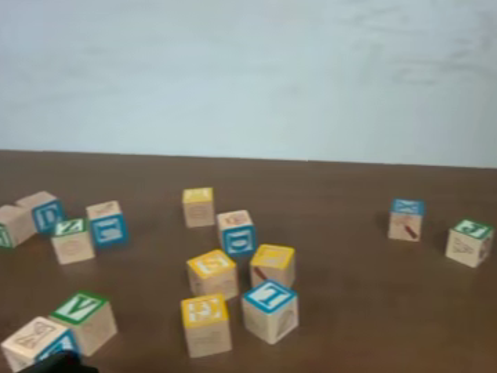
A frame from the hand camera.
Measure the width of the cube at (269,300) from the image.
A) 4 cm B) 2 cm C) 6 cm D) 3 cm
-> A) 4 cm
